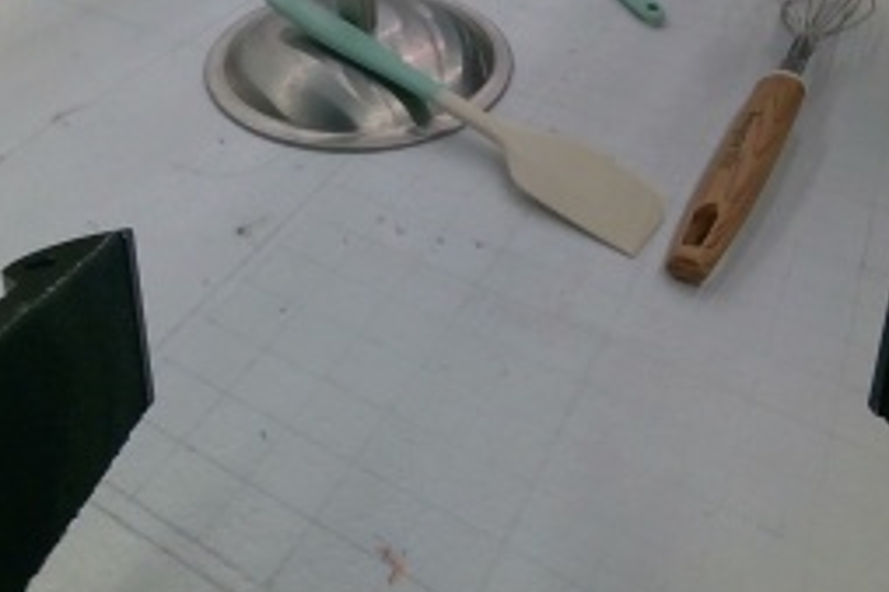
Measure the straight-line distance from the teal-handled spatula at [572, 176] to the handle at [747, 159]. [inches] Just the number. 2.6
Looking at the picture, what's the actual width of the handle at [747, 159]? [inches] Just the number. 0.8
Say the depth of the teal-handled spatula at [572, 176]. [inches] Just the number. 12.0
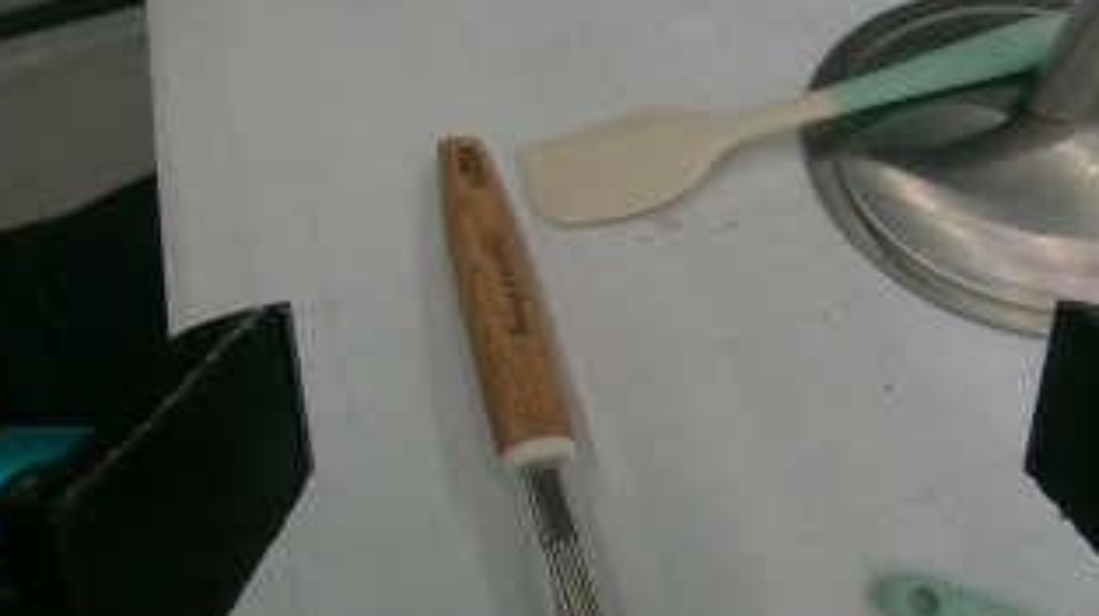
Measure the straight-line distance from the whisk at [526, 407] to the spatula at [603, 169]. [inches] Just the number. 3.9
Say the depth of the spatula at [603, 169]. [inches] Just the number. 10.2
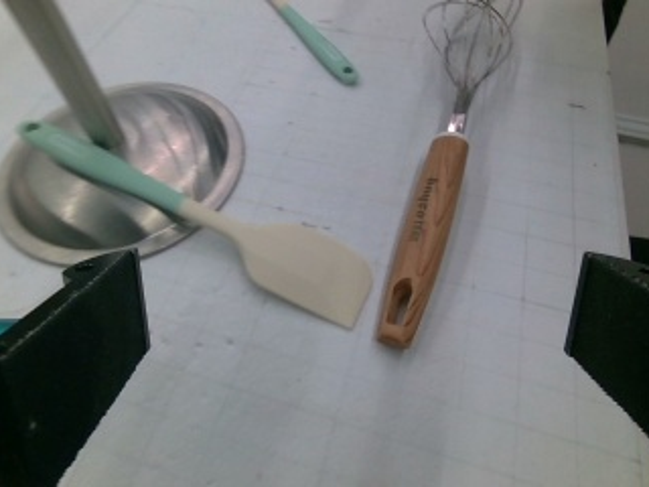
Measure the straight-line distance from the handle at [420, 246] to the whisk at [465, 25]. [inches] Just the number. 9.1
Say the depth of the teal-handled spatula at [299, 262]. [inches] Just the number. 8.7
